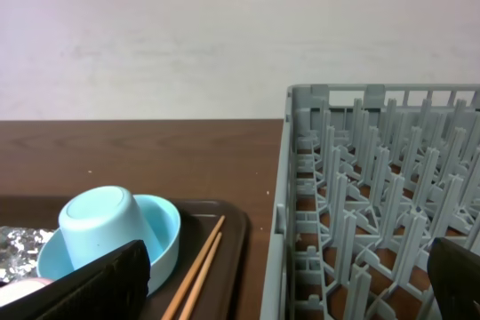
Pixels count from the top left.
Which way should the gripper move sideways to bump into the light-blue cup seen at (109, 218), left or right, from the camera's view?
left
From the camera's view, which side of the light-blue cup seen at (109, 218), left or right, is nearer to the gripper?
right
